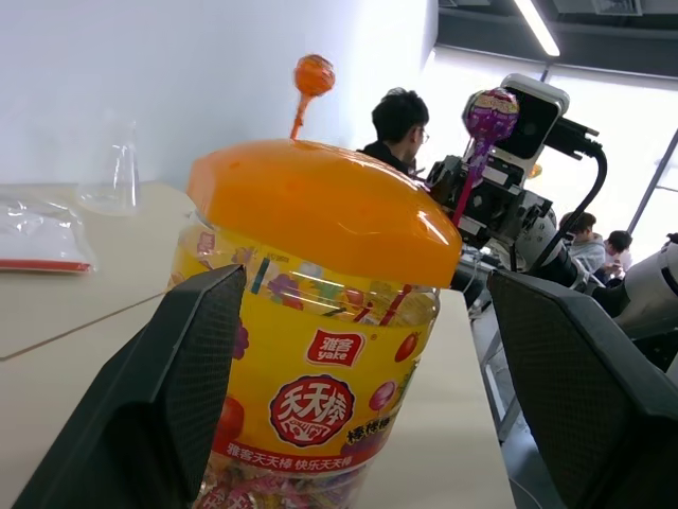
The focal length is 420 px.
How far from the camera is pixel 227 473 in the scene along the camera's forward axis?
0.561 feet

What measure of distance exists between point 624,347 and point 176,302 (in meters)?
0.073

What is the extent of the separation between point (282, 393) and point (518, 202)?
0.755ft

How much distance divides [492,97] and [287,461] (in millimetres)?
196

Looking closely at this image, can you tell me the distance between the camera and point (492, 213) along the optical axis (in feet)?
0.997

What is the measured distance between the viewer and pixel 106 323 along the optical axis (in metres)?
0.366

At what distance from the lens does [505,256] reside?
353mm

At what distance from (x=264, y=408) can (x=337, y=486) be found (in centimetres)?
6.3

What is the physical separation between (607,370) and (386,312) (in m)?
0.105

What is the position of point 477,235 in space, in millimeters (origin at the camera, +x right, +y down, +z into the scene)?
(105, -16, 314)

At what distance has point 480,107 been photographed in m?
0.211

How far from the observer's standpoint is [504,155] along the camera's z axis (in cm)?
29.5

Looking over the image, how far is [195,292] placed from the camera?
76 millimetres

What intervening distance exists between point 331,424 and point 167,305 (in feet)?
0.371

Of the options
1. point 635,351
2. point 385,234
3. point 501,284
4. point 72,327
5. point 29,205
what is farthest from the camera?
point 29,205

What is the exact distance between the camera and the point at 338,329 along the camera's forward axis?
5.88 inches

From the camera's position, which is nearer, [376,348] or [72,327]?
[376,348]

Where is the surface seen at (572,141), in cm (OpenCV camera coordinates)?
(15.9, -7.8, 27.8)

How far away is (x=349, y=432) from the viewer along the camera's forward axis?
0.559 feet

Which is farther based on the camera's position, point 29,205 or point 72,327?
point 29,205

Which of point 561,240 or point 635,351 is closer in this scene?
point 635,351

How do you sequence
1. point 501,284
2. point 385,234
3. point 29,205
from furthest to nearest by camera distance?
point 29,205 > point 385,234 > point 501,284

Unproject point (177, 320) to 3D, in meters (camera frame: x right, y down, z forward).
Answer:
(-0.026, 0.010, 0.068)
